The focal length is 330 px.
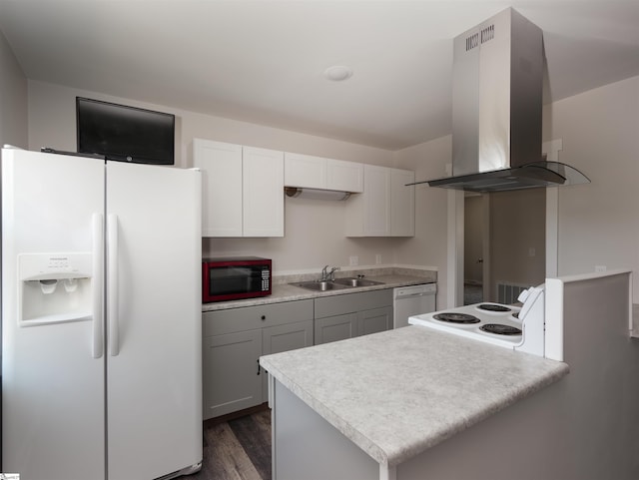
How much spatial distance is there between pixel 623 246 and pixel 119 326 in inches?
130

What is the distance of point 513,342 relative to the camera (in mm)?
1394

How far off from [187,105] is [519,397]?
9.38 ft

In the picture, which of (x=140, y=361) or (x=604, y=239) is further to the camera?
(x=604, y=239)

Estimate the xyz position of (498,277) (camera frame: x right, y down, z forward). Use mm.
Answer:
(2920, 618, 5305)

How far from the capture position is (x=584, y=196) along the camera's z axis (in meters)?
2.51

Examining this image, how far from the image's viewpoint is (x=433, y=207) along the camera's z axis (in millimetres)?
3711

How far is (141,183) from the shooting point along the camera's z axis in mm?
1758

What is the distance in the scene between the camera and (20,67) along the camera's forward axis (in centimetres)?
204

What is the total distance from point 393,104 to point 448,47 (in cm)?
83

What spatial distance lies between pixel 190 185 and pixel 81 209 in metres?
0.54

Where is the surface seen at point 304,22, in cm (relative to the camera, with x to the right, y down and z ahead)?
(-8, -111, 166)

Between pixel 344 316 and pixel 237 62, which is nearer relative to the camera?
pixel 237 62

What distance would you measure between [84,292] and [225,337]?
3.25 ft

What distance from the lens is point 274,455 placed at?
1376mm

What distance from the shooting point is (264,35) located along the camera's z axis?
1.77 meters

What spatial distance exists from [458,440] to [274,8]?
6.22ft

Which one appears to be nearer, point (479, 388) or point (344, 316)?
point (479, 388)

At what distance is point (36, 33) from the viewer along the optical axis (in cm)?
173

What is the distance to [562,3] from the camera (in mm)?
1536

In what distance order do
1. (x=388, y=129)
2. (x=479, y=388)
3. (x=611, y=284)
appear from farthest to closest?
(x=388, y=129), (x=611, y=284), (x=479, y=388)

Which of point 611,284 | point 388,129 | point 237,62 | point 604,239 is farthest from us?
point 388,129

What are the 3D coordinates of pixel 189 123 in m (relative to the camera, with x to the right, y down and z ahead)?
(-1.12, -1.00, 2.79)
